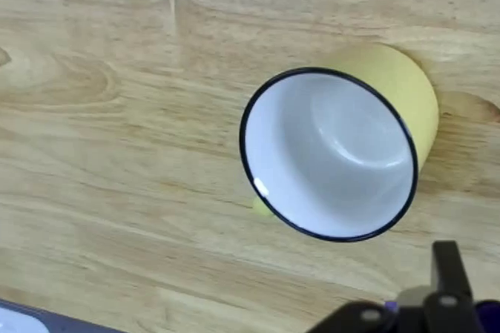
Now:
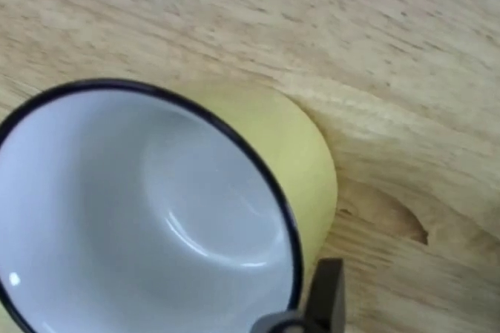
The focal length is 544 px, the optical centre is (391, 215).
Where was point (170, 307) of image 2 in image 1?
[350, 199]
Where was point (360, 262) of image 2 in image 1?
[464, 147]
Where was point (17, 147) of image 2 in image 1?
[254, 118]
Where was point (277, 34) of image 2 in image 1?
[374, 5]
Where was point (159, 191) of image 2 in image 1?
[326, 129]
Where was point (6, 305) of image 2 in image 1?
[268, 205]
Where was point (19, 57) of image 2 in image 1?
[226, 66]
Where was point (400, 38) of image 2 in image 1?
out of view
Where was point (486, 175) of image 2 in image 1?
out of view
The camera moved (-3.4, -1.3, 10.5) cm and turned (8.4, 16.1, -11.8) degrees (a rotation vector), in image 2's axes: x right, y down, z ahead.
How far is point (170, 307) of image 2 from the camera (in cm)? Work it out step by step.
Same point in image 1: (350, 199)
Lens distortion: small
With the camera's turn undone = (350, 199) rotated by (-8.4, -16.1, 11.8) degrees = (185, 255)
Disparity in y = 255 - 307 = -52 px
Pixels from centre = 255 - 215 = 40 px
Depth = (focal length × move down - pixels from centre × move ahead) / disparity = (544 × (-1.3) - 40 × 10.5) / (-52) = (-707.2 - 420) / (-52) = -1127.2 / (-52) = 21.7 cm
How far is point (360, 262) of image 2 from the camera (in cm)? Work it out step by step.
Same point in image 1: (464, 147)
Lens distortion: small
With the camera's turn undone = (464, 147) rotated by (-8.4, -16.1, 11.8) degrees = (315, 228)
Disparity in x = 315 - 360 = -45 px
Pixels from centre = 315 - 391 = -76 px
Depth = (focal length × move right - pixels from centre × move ahead) / disparity = (544 × (-3.4) - (-76) × 10.5) / (-45) = (-1849.6 - (-798)) / (-45) = -1051.6 / (-45) = 23.4 cm
